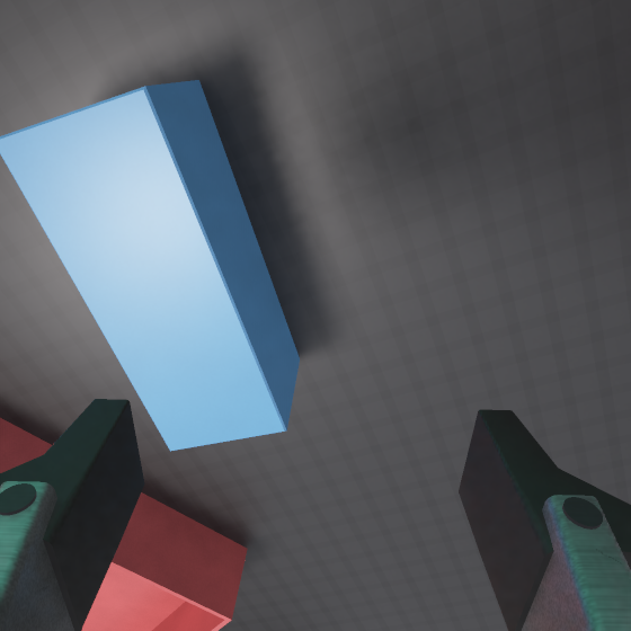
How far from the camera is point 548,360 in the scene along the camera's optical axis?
20.0 centimetres

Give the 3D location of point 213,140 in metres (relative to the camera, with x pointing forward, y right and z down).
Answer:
(0.159, -0.035, -0.059)

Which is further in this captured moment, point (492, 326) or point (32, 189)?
point (492, 326)

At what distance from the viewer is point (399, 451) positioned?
231 mm

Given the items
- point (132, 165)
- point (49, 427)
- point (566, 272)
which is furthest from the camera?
point (49, 427)

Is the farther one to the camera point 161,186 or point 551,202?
point 551,202

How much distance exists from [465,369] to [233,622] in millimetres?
246

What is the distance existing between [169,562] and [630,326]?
244mm

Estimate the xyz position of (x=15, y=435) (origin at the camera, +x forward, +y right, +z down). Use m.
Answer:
(0.239, -0.153, 0.061)

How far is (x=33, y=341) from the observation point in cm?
21.6

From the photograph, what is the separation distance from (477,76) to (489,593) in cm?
28.1

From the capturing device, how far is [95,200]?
132 millimetres

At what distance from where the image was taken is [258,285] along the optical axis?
17.3cm

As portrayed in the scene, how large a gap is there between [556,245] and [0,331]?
241mm

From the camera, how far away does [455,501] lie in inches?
9.66

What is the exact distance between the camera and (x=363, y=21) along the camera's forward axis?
14.7 centimetres

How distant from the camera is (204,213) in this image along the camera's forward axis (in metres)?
0.137
